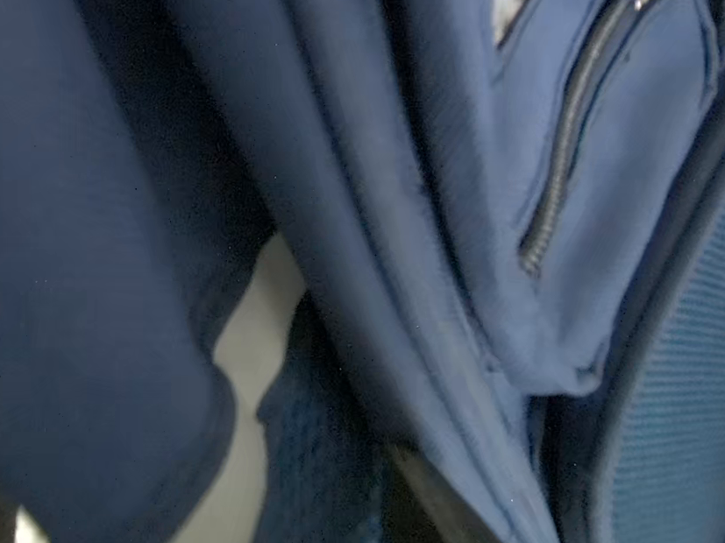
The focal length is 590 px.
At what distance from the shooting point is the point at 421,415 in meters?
0.098

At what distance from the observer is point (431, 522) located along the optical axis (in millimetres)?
93

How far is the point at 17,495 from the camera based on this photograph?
6.0cm

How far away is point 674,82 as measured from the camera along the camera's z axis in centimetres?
15.3

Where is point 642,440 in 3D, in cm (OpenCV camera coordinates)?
(5.8, 3.3, 16.5)

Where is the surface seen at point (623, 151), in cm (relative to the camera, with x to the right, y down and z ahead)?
(5.2, -2.5, 14.3)

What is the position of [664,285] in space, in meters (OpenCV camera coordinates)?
(0.064, 0.001, 0.161)

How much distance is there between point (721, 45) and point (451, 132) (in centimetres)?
11.7

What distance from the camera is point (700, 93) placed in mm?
161

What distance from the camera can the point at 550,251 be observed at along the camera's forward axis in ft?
0.422

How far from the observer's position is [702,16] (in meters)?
0.157

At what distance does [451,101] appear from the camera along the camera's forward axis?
0.086m

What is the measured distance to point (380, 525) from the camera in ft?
0.343
